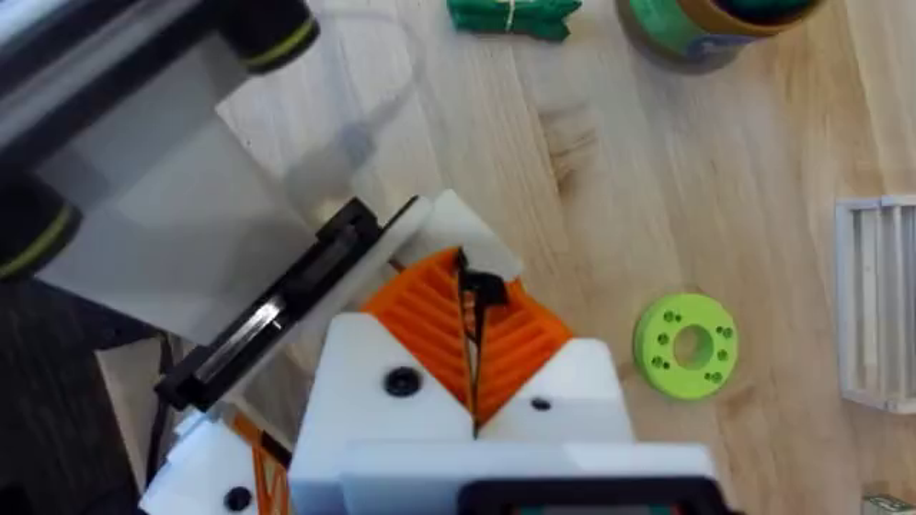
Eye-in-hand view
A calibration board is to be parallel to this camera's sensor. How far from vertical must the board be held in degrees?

79

